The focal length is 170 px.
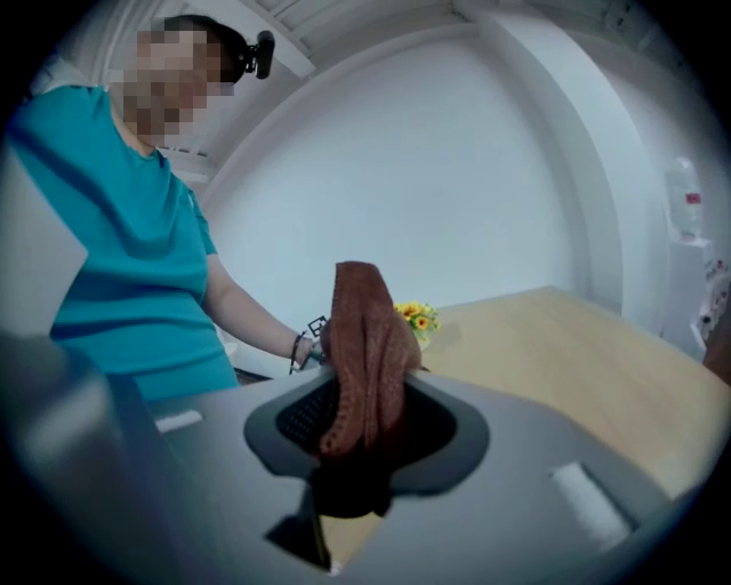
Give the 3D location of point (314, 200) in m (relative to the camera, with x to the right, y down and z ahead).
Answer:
(-0.350, -0.601, 1.105)

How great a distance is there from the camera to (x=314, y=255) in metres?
1.194

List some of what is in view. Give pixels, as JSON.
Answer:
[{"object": "cloth", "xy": [366, 366]}]

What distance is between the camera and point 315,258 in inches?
47.08

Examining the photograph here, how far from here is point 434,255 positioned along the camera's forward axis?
906 mm

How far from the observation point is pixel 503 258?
30.30 inches

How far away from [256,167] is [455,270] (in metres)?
1.832

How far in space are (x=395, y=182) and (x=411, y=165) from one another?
13.6cm

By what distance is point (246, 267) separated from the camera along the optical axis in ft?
5.040

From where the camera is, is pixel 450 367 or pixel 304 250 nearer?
pixel 450 367

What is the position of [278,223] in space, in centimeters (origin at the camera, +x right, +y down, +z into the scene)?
(-70.1, -51.2, 126.5)

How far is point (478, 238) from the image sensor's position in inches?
31.55

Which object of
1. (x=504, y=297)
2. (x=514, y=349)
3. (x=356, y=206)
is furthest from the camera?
(x=356, y=206)

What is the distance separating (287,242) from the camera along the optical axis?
1267 mm

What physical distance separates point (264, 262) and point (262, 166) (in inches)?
34.48

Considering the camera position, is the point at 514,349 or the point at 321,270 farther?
the point at 321,270

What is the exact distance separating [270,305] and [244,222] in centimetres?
85.2

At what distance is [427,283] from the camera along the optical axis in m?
0.950
